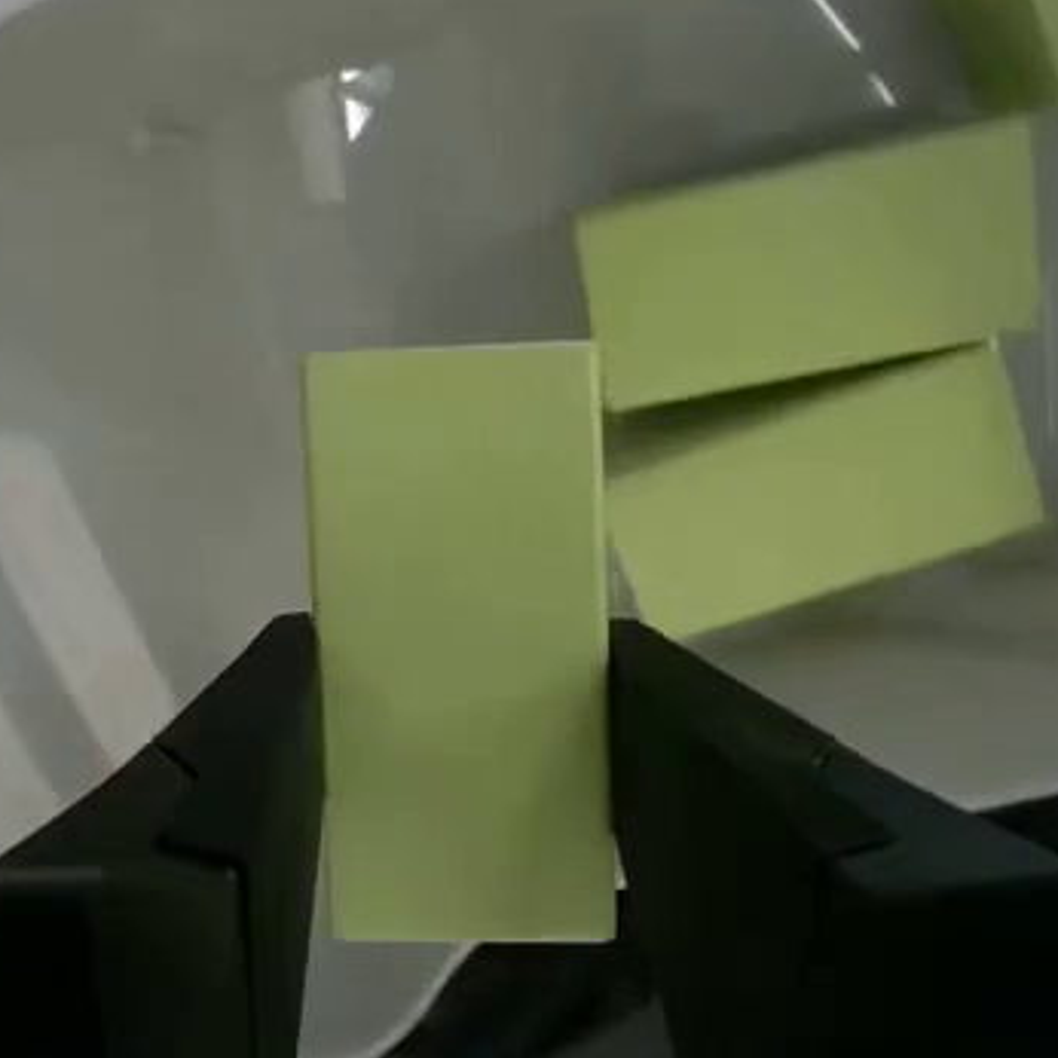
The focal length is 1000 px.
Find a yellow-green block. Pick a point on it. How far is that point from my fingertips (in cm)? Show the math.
Where the fingertips would meet: at (483, 673), depth ≈ 10.9 cm
Yellow-green block: at (451, 432), depth ≈ 9.1 cm
Forward = object depth - fingertip depth = 9.1 - 10.9 = -1.8 cm
Right of the fingertips ≈ -0.5 cm
Down from the fingertips ≈ -2.5 cm
Straight-line distance = √(forward² + right² + down²) = √((-1.8)² + (-0.5)² + (-2.5)²) = 3.1 cm
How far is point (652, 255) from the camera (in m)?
0.144
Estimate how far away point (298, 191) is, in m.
0.176
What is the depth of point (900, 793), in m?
0.069
